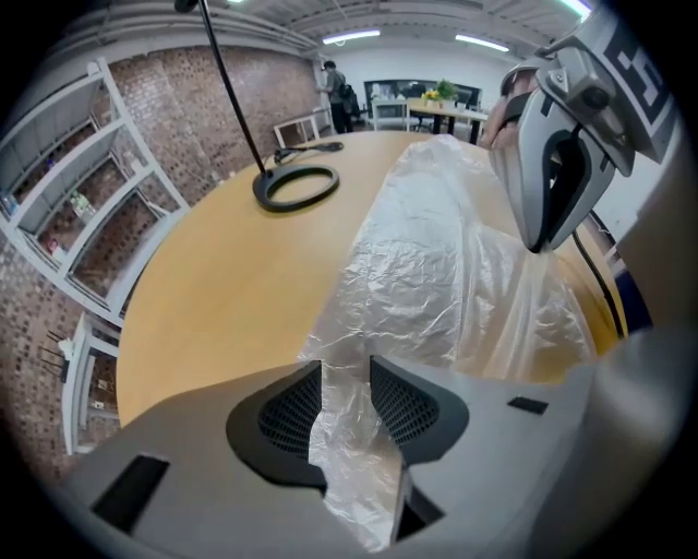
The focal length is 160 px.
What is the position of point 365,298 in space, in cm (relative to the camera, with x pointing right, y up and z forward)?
(1.5, -1.9, 13.5)

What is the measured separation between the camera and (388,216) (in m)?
0.187

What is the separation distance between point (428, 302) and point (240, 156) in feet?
9.844

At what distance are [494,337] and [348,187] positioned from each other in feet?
0.861

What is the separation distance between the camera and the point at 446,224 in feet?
0.552

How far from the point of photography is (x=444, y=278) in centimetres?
13.3

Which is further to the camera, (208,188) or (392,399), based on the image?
(208,188)

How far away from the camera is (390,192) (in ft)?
0.710

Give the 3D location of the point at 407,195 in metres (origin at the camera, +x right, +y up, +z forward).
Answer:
(0.083, 0.110, 0.207)

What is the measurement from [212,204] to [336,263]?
40.3cm

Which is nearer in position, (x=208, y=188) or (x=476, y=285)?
(x=476, y=285)

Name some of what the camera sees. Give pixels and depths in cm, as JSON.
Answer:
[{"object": "table", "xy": [219, 285], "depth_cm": 17.2}, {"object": "garbage bag", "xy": [436, 263], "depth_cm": 14.3}]

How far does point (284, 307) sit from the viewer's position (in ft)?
0.469

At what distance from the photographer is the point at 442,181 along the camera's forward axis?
22.0 centimetres

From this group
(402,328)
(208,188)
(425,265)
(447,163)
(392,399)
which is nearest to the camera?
(392,399)

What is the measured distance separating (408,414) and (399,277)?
102mm

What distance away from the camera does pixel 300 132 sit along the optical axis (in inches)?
117.94

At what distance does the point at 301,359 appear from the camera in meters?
0.115
